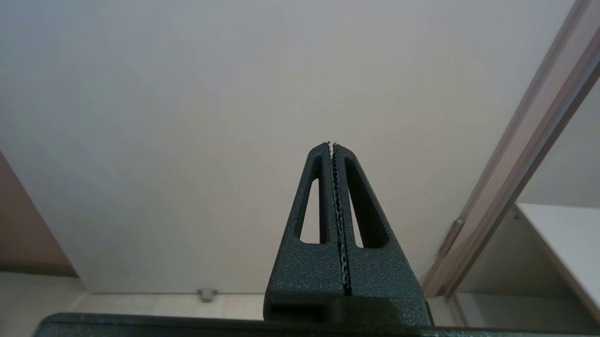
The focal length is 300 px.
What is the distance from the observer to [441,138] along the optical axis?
53.2 cm

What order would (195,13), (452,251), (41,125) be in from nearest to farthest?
1. (195,13)
2. (41,125)
3. (452,251)

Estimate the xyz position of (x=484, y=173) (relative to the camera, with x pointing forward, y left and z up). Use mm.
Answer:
(572, -350, -7)

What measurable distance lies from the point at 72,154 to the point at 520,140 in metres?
0.798

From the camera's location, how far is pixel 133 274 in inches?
30.57

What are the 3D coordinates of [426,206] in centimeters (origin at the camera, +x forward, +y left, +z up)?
(63.0, -26.2, -7.8)

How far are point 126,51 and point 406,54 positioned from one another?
0.418 m

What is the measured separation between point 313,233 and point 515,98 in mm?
453

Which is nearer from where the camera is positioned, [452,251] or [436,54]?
[436,54]

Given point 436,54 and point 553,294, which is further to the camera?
point 553,294

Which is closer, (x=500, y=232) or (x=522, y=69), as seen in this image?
(x=522, y=69)

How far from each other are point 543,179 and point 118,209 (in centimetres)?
83.5

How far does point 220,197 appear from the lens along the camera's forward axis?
618mm

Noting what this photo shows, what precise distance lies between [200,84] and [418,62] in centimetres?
34.0

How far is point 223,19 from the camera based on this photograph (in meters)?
0.424

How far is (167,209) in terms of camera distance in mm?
640

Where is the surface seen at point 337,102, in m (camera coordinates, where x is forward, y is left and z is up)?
(0.495, -0.060, 0.110)

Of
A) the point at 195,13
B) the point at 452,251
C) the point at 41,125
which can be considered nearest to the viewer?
the point at 195,13

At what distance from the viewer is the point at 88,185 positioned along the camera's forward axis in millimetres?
600

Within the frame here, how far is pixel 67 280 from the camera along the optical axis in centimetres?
83.3

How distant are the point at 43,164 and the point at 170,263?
343 millimetres

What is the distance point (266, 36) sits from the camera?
0.437 metres

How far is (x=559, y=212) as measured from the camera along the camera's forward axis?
1.846ft
